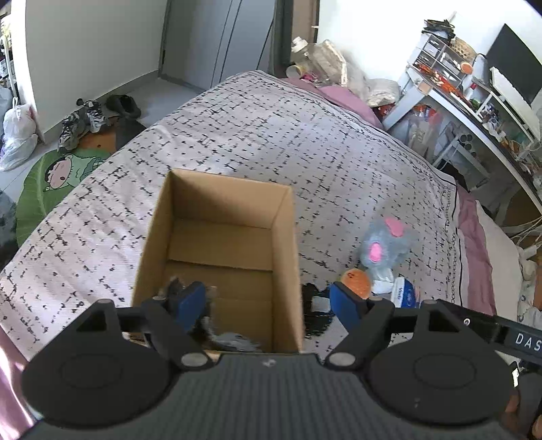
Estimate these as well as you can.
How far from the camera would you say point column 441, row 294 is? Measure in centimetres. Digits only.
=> 38.6
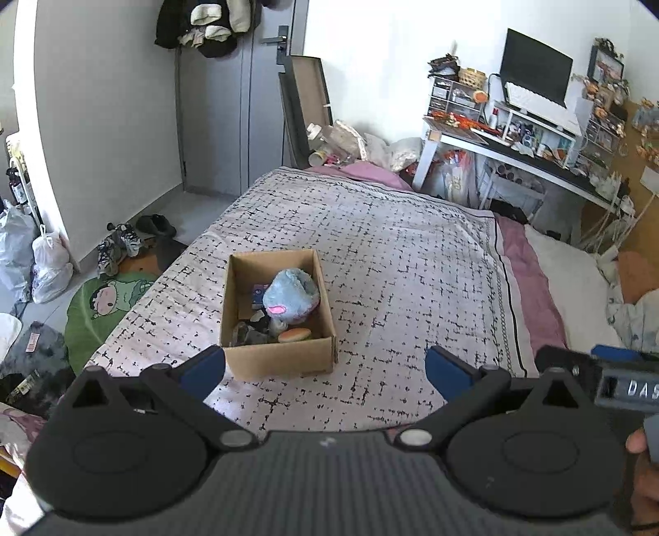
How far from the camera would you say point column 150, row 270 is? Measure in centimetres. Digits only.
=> 120.3
